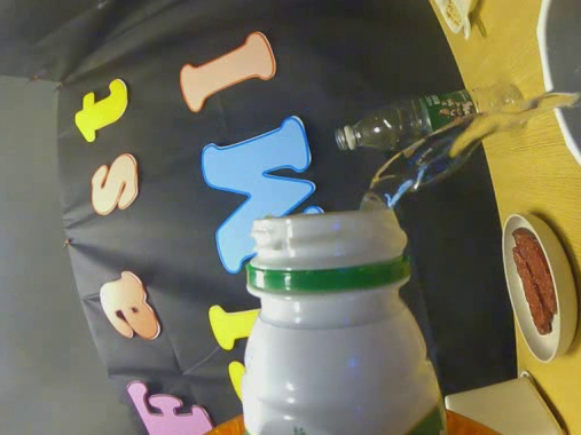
**Question:** Estimate the distance between the camera and pixel 376,332. Roughly is fine.
**Answer:** 3 in

**Question:** What's the camera depth reading for pixel 358,222? Roughly is fine.
**Answer:** 3 in

**Question:** Depth reading at pixel 377,224? Roughly is fine.
**Answer:** 3 in

**Question:** What is the distance between the camera and pixel 352,390? Roughly is fine.
**Answer:** 3 in

**Question:** What's the camera's distance to pixel 293,226? Roughly is fine.
**Answer:** 3 in

